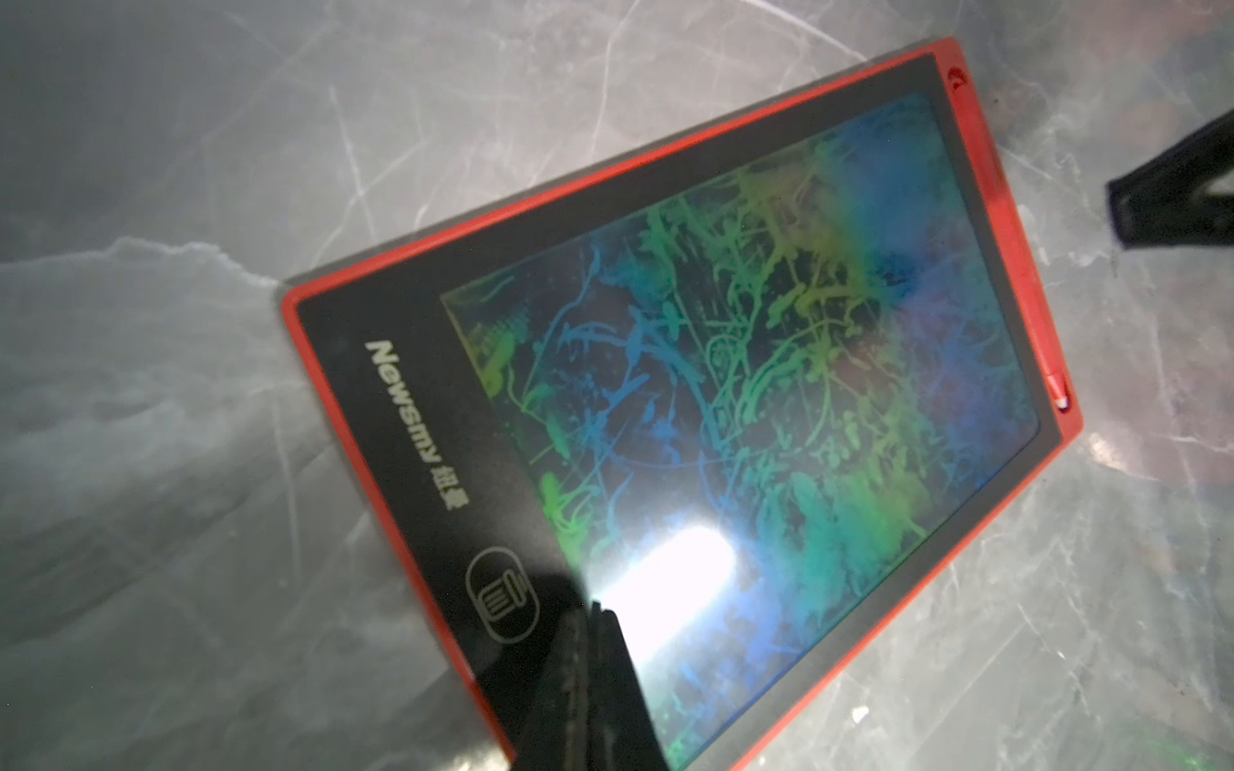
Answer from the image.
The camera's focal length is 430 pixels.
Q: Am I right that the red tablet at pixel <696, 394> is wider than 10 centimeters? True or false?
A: true
